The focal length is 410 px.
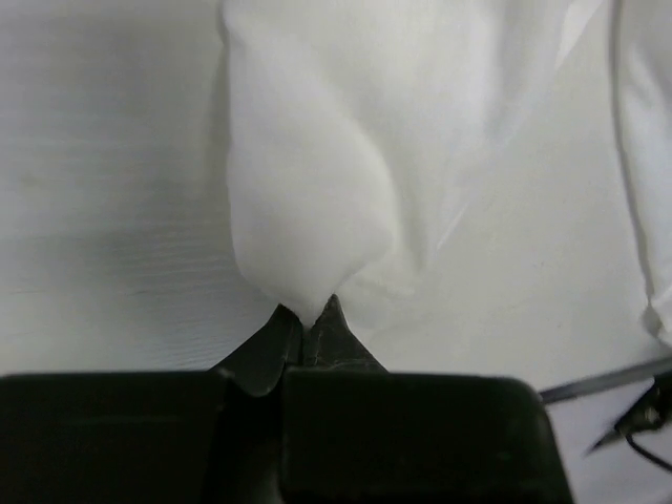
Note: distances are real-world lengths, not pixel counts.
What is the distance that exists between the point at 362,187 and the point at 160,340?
0.090 metres

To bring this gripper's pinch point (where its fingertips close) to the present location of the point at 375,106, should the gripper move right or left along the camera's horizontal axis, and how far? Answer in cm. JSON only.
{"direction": "right", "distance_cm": 2.0}

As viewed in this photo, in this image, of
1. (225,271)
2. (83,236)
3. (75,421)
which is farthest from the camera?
(225,271)

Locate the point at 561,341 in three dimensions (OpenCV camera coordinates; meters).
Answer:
(0.145, 0.053, 0.254)

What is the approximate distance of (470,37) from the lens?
0.125 metres

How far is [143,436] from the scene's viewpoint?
1.24 inches

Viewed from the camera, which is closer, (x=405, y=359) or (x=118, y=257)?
(x=118, y=257)

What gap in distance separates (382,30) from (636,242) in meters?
0.189

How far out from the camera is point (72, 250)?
0.392ft

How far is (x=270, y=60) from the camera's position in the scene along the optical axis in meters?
0.109

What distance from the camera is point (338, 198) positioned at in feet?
0.465

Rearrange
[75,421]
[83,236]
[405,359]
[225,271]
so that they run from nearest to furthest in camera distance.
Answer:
[75,421]
[83,236]
[225,271]
[405,359]

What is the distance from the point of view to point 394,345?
0.200 metres

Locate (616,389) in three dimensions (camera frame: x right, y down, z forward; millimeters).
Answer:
(233, 107, 329)

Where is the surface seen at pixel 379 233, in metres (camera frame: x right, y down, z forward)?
(0.019, -0.008, 0.156)

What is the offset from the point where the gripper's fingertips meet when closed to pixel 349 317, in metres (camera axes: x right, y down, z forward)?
(0.014, 0.010, 0.029)

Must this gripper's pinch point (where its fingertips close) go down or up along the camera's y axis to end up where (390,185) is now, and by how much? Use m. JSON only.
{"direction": "up", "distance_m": 0.042}

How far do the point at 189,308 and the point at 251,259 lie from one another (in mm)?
28

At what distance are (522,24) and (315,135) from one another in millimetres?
73

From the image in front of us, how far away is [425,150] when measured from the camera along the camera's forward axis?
0.463ft

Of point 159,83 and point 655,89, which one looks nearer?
point 159,83

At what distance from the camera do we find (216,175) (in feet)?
0.397

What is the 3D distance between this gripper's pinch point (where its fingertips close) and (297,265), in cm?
1.5

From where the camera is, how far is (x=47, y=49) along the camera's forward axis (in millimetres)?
92

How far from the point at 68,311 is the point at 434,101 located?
135 millimetres

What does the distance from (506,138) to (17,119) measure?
149mm

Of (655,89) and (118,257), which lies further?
(655,89)
